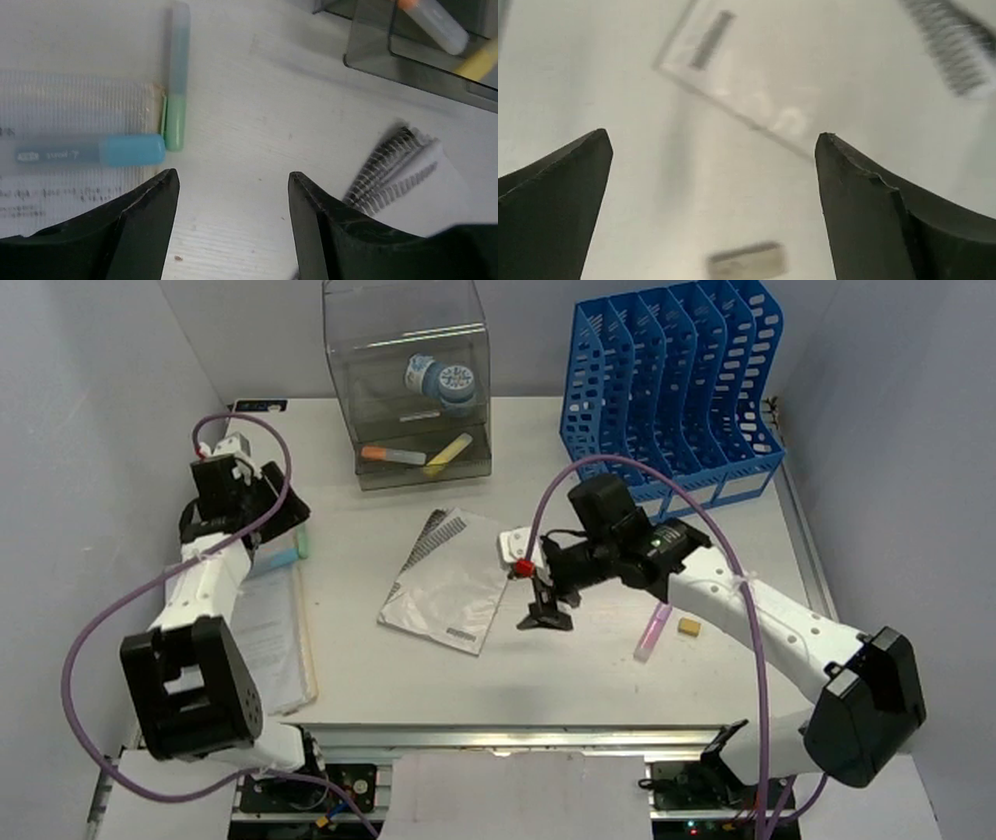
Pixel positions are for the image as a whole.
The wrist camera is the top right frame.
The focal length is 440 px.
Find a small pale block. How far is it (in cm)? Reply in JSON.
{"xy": [747, 266], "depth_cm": 31.3}
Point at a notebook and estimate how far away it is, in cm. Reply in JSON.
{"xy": [821, 66], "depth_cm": 33.2}
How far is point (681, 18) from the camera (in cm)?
32.3
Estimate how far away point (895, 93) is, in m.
0.338
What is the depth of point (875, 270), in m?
0.093
